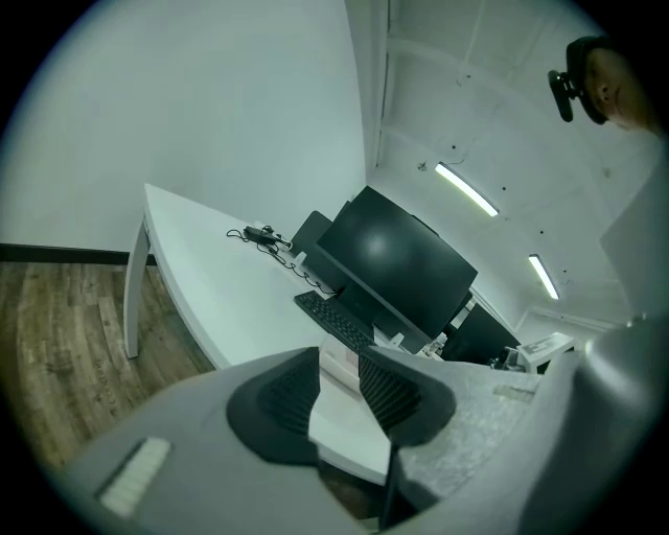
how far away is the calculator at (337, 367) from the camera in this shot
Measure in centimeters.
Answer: It's roughly 22.2 centimeters from the lens.
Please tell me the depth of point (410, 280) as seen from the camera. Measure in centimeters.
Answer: Roughly 48.1 centimeters from the viewpoint.
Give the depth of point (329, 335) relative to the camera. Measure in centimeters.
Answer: Maybe 32.6 centimeters.
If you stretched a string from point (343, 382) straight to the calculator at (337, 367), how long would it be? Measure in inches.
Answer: About 1.3 inches.
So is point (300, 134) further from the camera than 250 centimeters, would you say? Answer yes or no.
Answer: no
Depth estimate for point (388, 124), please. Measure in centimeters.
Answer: About 207.6 centimeters.
